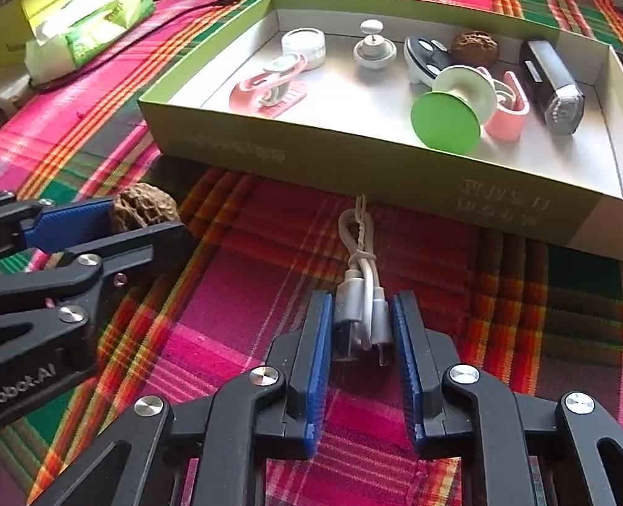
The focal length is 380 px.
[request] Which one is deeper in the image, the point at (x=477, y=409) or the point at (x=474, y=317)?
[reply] point at (x=474, y=317)
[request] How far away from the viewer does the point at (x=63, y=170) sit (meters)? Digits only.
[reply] 0.199
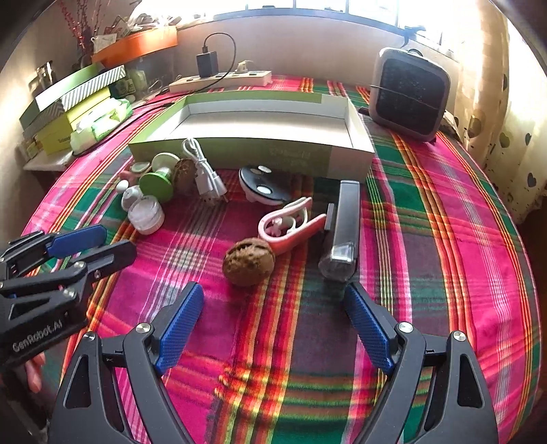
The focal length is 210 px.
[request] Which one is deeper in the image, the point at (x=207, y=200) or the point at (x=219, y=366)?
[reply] point at (x=207, y=200)
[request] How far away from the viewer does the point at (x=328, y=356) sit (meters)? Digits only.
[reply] 0.096
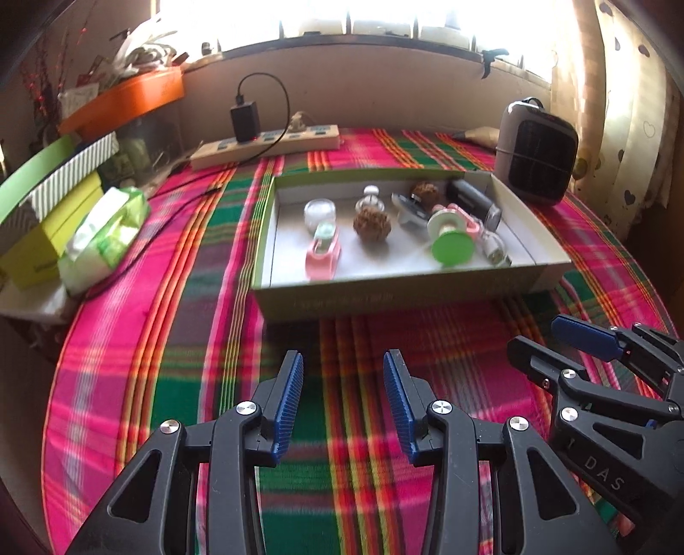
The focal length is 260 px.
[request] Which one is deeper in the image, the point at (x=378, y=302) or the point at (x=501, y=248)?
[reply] point at (x=501, y=248)
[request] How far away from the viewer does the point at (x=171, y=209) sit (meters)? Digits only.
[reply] 0.274
